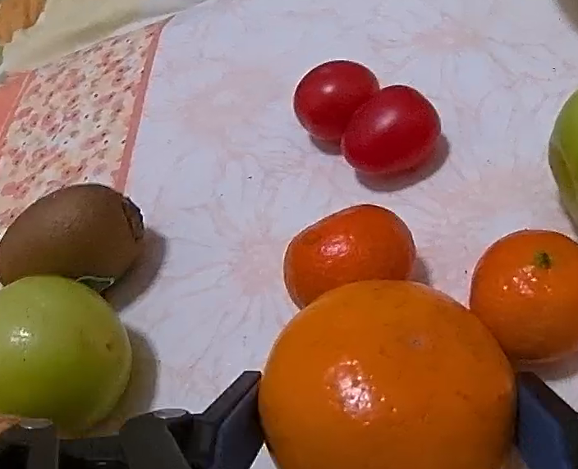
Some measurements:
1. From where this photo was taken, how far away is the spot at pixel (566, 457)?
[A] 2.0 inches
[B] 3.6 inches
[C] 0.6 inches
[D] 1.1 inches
B
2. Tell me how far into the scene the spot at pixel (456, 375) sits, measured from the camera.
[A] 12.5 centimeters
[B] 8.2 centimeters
A
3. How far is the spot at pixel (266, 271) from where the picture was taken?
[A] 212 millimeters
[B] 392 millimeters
A
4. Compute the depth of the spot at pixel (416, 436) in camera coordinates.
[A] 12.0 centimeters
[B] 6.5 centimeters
A
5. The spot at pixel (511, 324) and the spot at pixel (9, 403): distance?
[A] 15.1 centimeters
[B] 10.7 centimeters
A
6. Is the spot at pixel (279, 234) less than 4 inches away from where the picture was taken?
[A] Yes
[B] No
B
